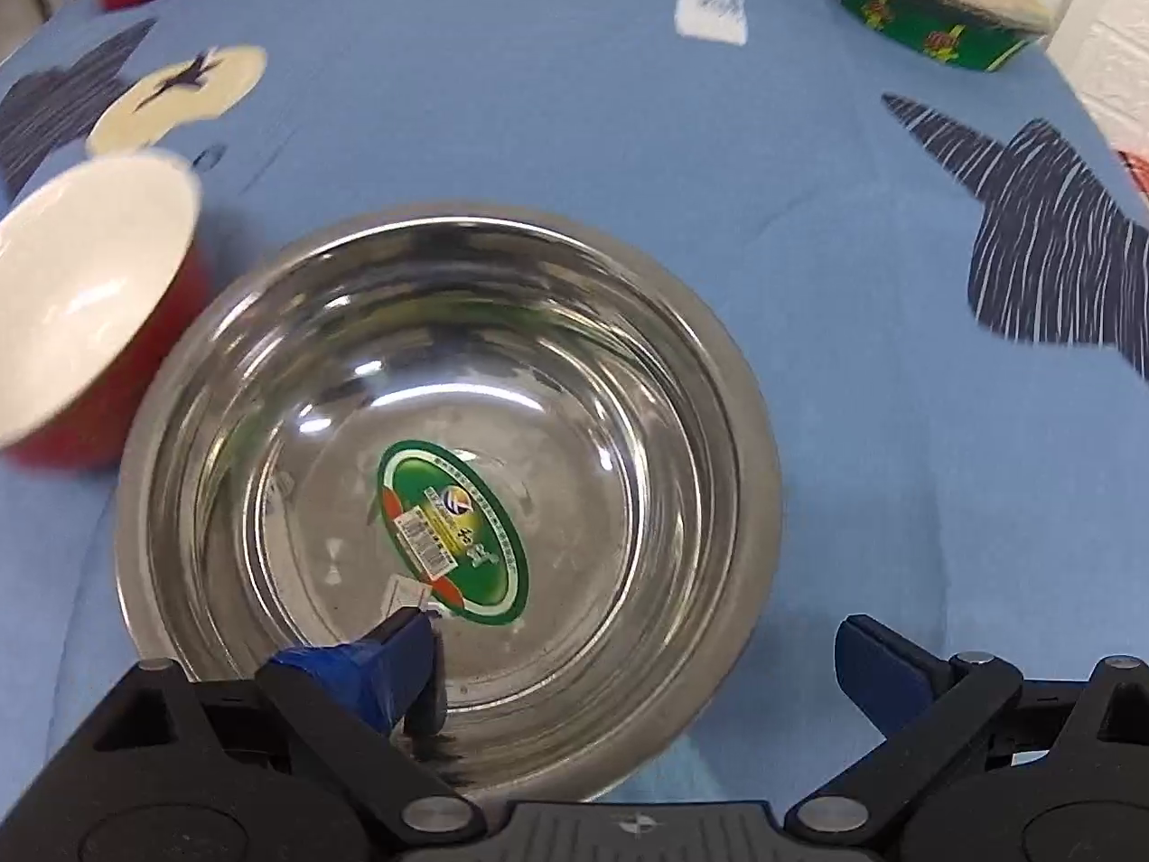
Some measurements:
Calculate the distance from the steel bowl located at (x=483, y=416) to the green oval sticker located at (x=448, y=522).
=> around 2.8 cm
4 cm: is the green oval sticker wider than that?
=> no
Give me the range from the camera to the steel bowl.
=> around 15.8 cm
